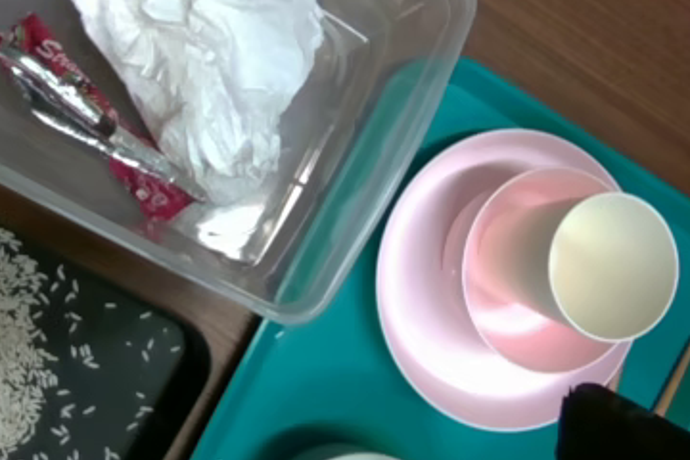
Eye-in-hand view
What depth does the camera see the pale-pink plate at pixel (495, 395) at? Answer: Around 394 mm.
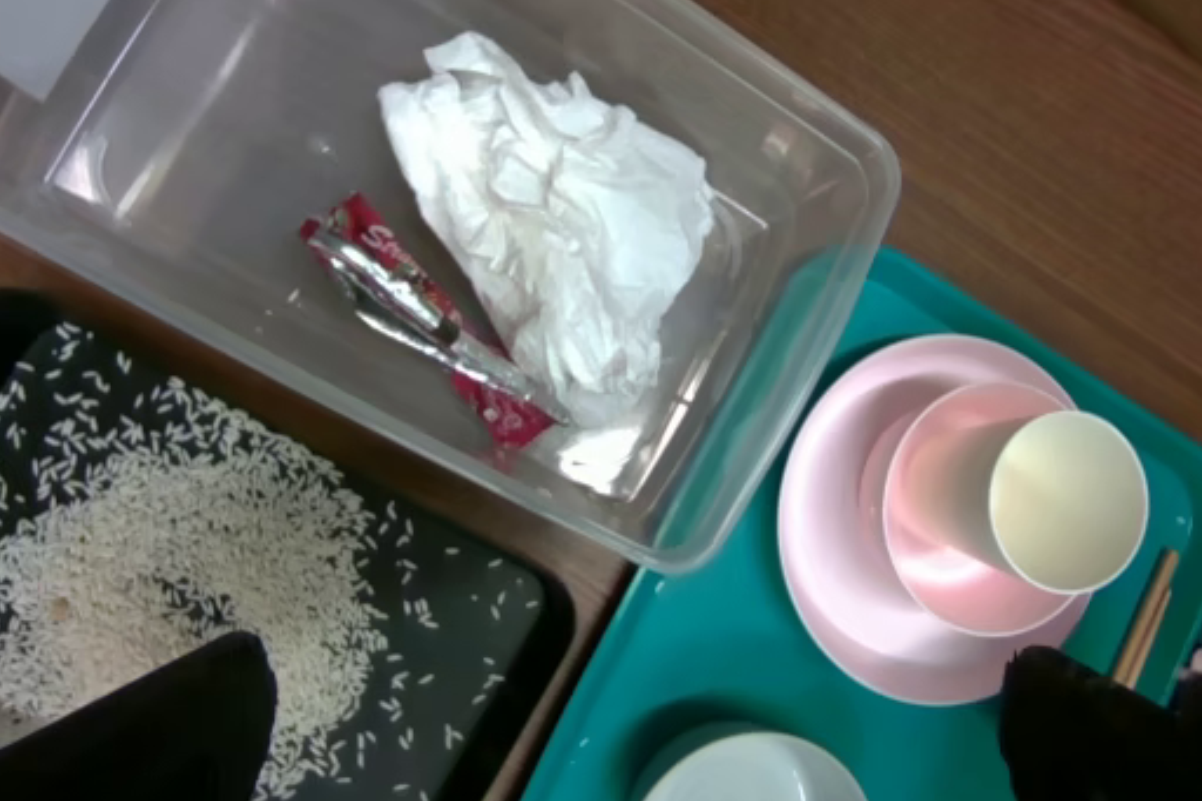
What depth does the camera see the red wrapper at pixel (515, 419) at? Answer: Around 343 mm.
